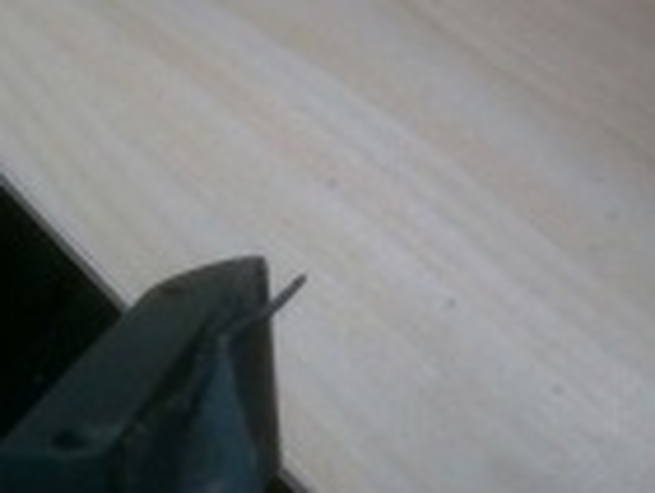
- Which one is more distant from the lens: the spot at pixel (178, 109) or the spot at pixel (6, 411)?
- the spot at pixel (6, 411)
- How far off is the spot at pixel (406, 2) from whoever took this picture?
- 0.188m
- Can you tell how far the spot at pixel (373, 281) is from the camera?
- 0.157m
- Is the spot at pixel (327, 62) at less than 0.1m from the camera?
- no
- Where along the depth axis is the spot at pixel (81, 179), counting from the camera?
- 0.181m
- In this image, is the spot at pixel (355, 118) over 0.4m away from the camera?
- no
